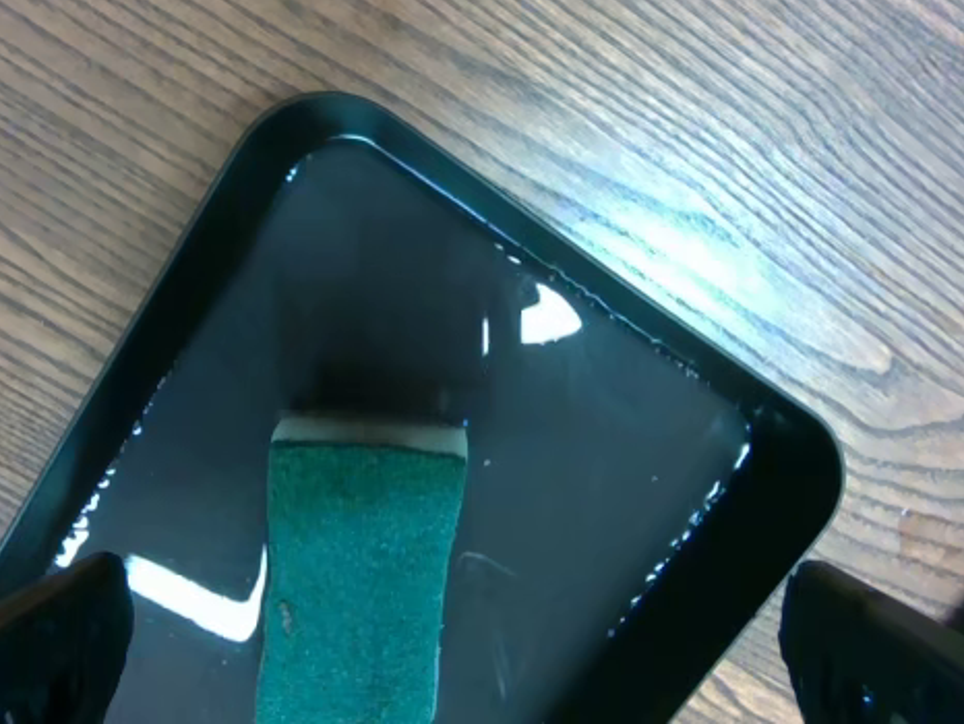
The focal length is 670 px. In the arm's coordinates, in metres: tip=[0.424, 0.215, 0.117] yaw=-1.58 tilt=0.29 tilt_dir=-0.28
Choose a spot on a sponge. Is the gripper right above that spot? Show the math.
Sponge: pixel (363, 559)
Where the gripper would land: (425, 391)
Error right in the picture ≈ -0.019 m
Error up in the picture ≈ -0.041 m
Picture right, in the arm's axes = (cos(yaw), sin(yaw)) = (cos(-1.58), sin(-1.58)) = (-0.009, -1.000)
Picture up, in the arm's axes = (-sin(yaw), cos(yaw)) = (1.000, -0.009)
Move = error right × picture right + error up × picture up = -0.019 × (-0.009, -1.000) + (-0.041) × (1.000, -0.009) = (-0.041, 0.019) m
Goal = tip + move = (0.424, 0.215) + (-0.041, 0.019) = (0.383, 0.234) m
Length of the move = √((-0.041)² + 0.019²) = 0.045 m
Lined up (within 0.02 m)? 0.045 ≥ 0.02, so no
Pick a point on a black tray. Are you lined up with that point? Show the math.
Black tray: pixel (623, 456)
Where the gripper would land: (425, 391)
Error right in the picture ≈ 0.065 m
Error up in the picture ≈ -0.022 m
Picture right, in the arm's axes = (cos(yaw), sin(yaw)) = (cos(-1.58), sin(-1.58)) = (-0.009, -1.000)
Picture up, in the arm's axes = (-sin(yaw), cos(yaw)) = (1.000, -0.009)
Move = error right × picture right + error up × picture up = 0.065 × (-0.009, -1.000) + (-0.022) × (1.000, -0.009) = (-0.023, -0.065) m
Goal = tip + move = (0.424, 0.215) + (-0.023, -0.065) = (0.401, 0.150) m
Length of the move = √((-0.023)² + (-0.065)²) = 0.069 m
Lined up (within 0.02 m)? 0.069 ≥ 0.02, so no
